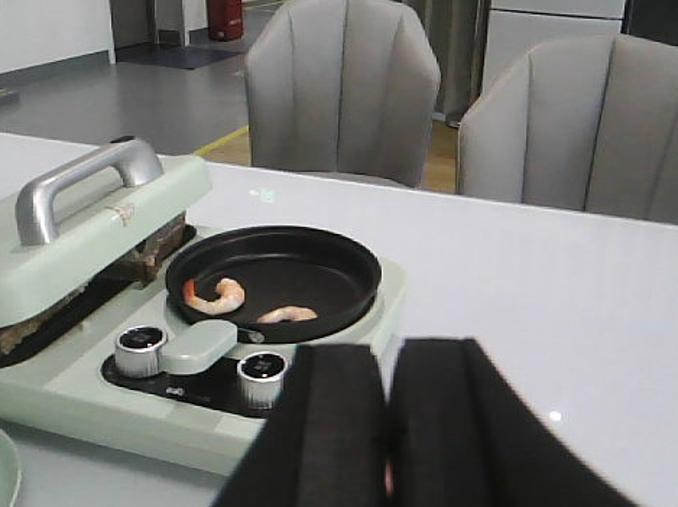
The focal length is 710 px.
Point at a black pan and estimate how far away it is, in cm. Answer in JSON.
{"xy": [285, 266], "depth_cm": 60.6}
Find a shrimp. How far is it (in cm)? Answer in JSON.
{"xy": [232, 292], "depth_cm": 54.3}
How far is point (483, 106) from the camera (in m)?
1.30
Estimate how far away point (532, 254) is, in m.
0.78
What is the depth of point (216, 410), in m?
0.42
